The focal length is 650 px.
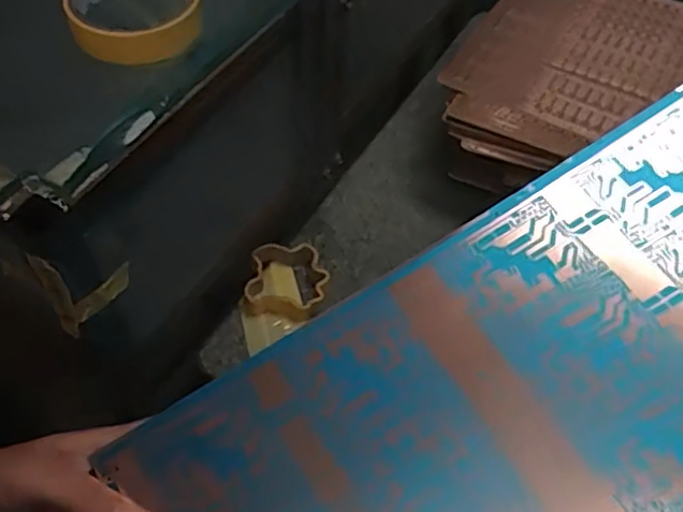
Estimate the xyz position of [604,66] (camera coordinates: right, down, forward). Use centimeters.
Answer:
(24.2, -17.6, 64.1)

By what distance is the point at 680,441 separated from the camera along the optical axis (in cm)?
29.3

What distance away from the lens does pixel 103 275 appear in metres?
0.393

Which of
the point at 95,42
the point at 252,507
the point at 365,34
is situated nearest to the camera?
the point at 252,507

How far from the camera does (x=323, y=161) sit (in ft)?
1.891

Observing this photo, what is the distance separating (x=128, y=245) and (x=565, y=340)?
262mm

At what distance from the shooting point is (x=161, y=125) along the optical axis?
384mm

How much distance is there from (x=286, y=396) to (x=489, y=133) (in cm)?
36.8

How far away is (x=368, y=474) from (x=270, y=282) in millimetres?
334

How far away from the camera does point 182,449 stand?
31.6 cm

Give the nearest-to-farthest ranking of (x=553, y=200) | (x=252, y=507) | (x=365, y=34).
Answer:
1. (x=252, y=507)
2. (x=553, y=200)
3. (x=365, y=34)

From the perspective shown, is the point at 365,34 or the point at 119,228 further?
the point at 365,34

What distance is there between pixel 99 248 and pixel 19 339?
618 mm

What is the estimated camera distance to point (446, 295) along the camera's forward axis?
13.18 inches

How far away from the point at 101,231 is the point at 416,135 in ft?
1.333

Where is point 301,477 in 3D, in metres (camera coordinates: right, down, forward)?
(-0.020, 0.106, 0.306)

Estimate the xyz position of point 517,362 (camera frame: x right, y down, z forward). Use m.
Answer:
(0.083, 0.051, 0.317)

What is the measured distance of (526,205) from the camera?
1.153 ft

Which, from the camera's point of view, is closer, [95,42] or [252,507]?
[252,507]

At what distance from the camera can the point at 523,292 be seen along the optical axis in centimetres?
33.3

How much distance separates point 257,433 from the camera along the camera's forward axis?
31.5 centimetres

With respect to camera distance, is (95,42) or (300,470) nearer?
(300,470)

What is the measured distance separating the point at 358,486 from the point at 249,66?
270 millimetres
